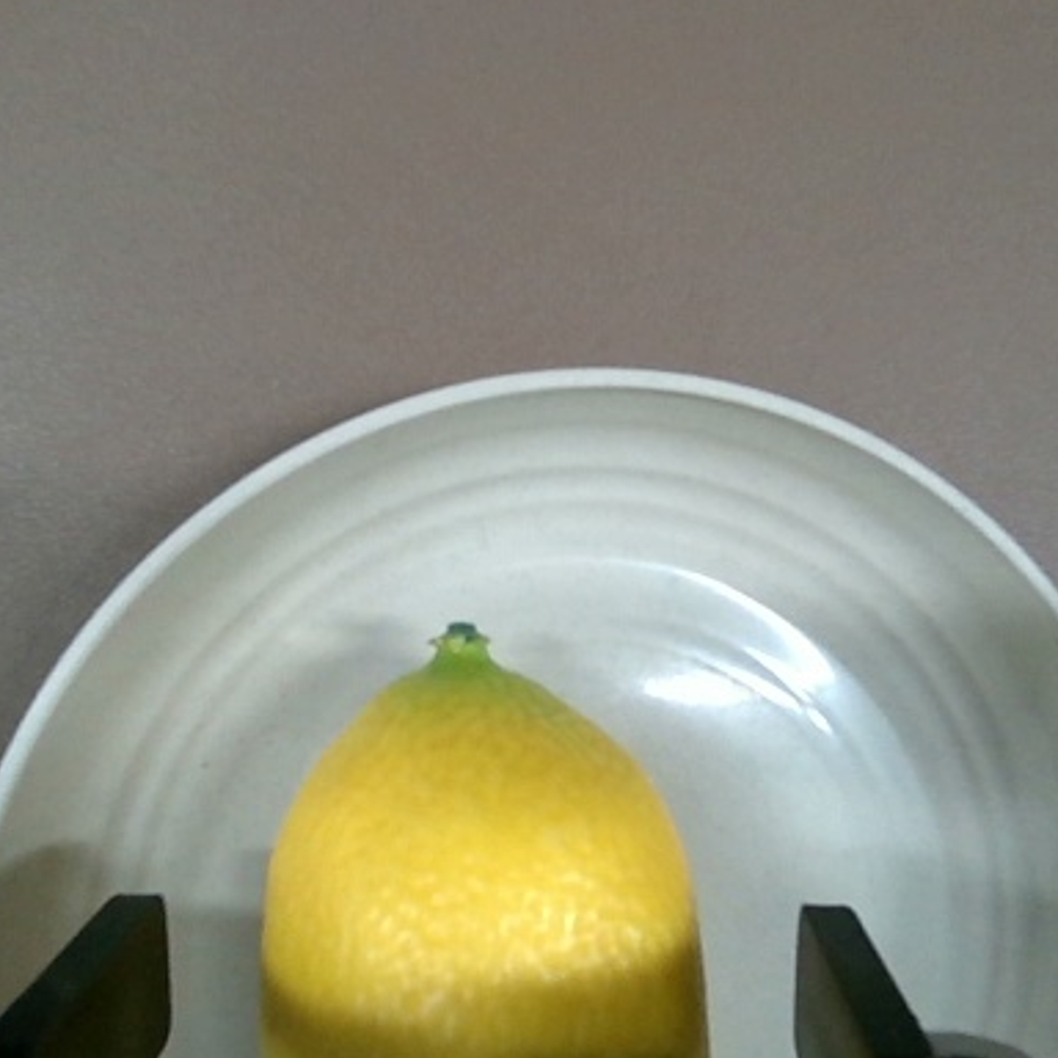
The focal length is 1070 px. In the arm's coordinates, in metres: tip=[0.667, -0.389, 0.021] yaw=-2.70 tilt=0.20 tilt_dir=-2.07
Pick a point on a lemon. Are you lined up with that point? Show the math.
Lemon: pixel (486, 902)
Going straight down, the gripper lands at: (484, 955)
Offset right in the image ≈ -0.003 m
Offset up in the image ≈ 0.020 m
Image right, in the arm's axes = (cos(yaw), sin(yaw)) = (cos(-2.70), sin(-2.70)) = (-0.904, -0.427)
Image up, in the arm's axes = (-sin(yaw), cos(yaw)) = (0.427, -0.904)
Move = offset right × image right + offset up × image up = -0.003 × (-0.904, -0.427) + 0.020 × (0.427, -0.904) = (0.011, -0.017) m
Target = tip + move = (0.667, -0.389) + (0.011, -0.017) = (0.678, -0.406) m
Length of the move = √(0.011² + (-0.017)²) = 0.02025 m
Lined up (within 0.02 m)? 0.02025 ≥ 0.02, so no
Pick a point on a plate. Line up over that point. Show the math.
Plate: pixel (902, 761)
Going straight down, the gripper lands at: (484, 955)
Offset right in the image ≈ 0.074 m
Offset up in the image ≈ 0.026 m
Image right, in the arm's axes = (cos(yaw), sin(yaw)) = (cos(-2.70), sin(-2.70)) = (-0.904, -0.427)
Image up, in the arm's axes = (-sin(yaw), cos(yaw)) = (0.427, -0.904)
Move = offset right × image right + offset up × image up = 0.074 × (-0.904, -0.427) + 0.026 × (0.427, -0.904) = (-0.056, -0.055) m
Target = tip + move = (0.667, -0.389) + (-0.056, -0.055) = (0.611, -0.444) m
Length of the move = √((-0.056)² + (-0.055)²) = 0.078 m
Already lined up (within 0.02 m)? 0.078 ≥ 0.02, so no
